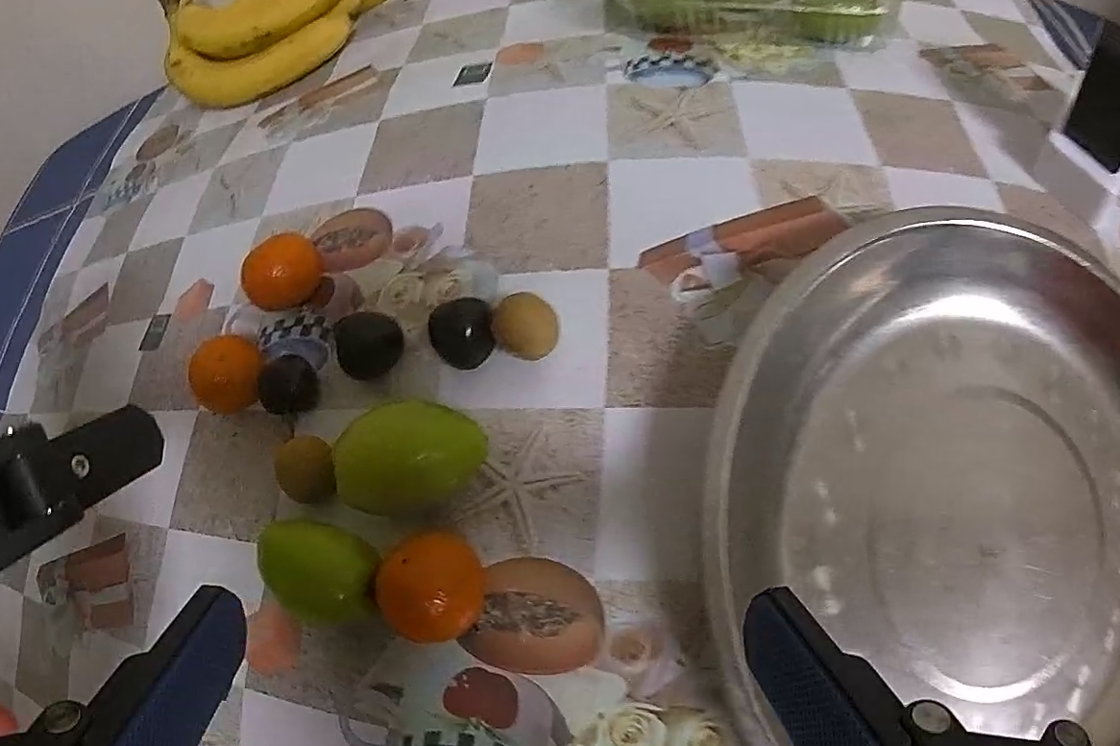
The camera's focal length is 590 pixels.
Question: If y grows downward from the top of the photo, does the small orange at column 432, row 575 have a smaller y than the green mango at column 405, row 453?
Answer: No.

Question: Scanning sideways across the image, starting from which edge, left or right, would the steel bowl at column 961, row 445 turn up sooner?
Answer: Right.

